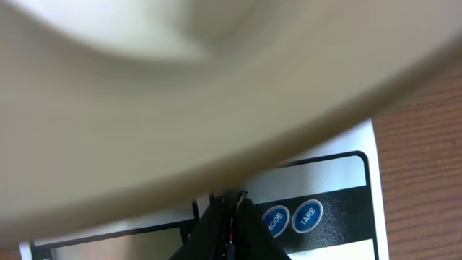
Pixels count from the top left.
**Would you mind estimating how wide the blue button at pixel <307, 217> is? Tell me briefly.**
0.4 in or so.

**Give me a length estimate for the blue button at pixel <307, 217>. Answer in a sentence.**
My estimate is 0.6 in.

**Tell me how far into the scene the blue button at pixel <307, 217> sits, measured from the camera. Tell me briefly.**
Looks like 3.9 in.

